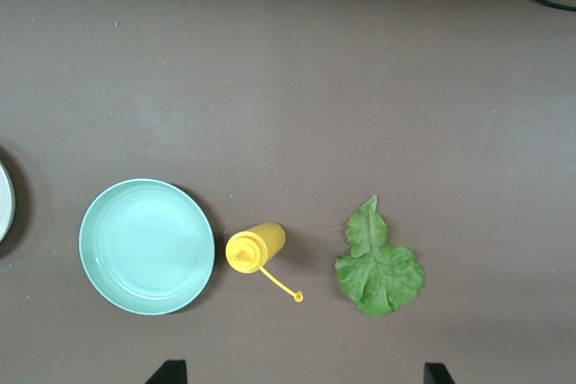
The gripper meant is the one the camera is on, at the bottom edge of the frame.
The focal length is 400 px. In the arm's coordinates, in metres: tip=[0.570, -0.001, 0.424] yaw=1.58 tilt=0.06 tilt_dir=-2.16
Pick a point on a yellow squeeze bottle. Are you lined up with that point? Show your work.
Yellow squeeze bottle: pixel (253, 247)
Where the gripper would land: (339, 241)
Error right in the image: about -0.089 m
Error up in the image: about 0.014 m
Image right, in the arm's axes = (cos(yaw), sin(yaw)) = (cos(1.58), sin(1.58)) = (-0.009, 1.000)
Image up, in the arm's axes = (-sin(yaw), cos(yaw)) = (-1.000, -0.009)
Move = error right * image right + error up * image up = -0.089 * (-0.009, 1.000) + 0.014 * (-1.000, -0.009) = (-0.013, -0.089) m
Target = tip + move = (0.570, -0.001) + (-0.013, -0.089) = (0.557, -0.090) m
Distance to move = sqrt((-0.013)^2 + (-0.089)^2) = 0.090 m
Lined up (within 0.02 m)? 0.090 >= 0.02, so no
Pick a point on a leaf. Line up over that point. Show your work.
Leaf: pixel (380, 276)
Where the gripper would land: (339, 241)
Error right in the image: about 0.059 m
Error up in the image: about -0.049 m
Image right, in the arm's axes = (cos(yaw), sin(yaw)) = (cos(1.58), sin(1.58)) = (-0.009, 1.000)
Image up, in the arm's axes = (-sin(yaw), cos(yaw)) = (-1.000, -0.009)
Move = error right * image right + error up * image up = 0.059 * (-0.009, 1.000) + (-0.049) * (-1.000, -0.009) = (0.048, 0.059) m
Target = tip + move = (0.570, -0.001) + (0.048, 0.059) = (0.618, 0.058) m
Distance to move = sqrt(0.048^2 + 0.059^2) = 0.076 m
Lined up to begin with (within 0.02 m)? 0.076 >= 0.02, so no
